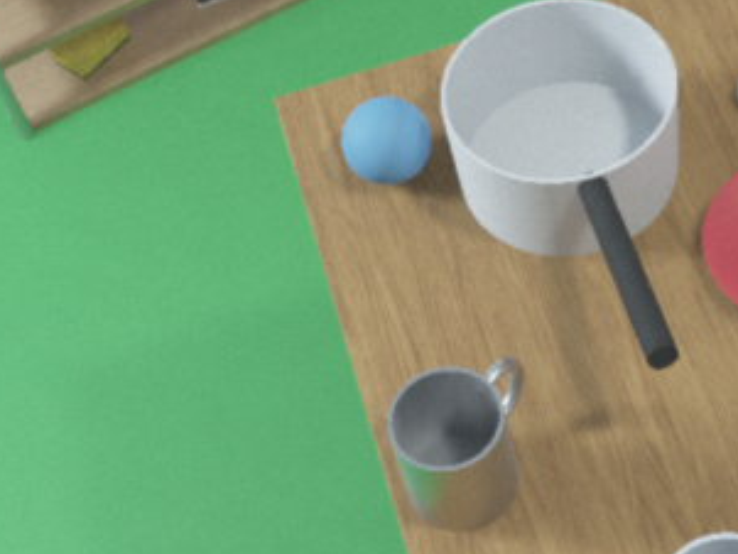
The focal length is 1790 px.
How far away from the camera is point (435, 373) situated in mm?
1169

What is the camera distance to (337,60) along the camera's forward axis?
102.66 inches

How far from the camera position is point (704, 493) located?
118.3cm

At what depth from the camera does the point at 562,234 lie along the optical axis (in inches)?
50.50

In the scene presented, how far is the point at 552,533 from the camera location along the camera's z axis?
1188mm

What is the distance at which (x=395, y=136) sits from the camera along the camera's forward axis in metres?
1.321

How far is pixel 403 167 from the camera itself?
1331 millimetres

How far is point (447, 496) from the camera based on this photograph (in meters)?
1.157
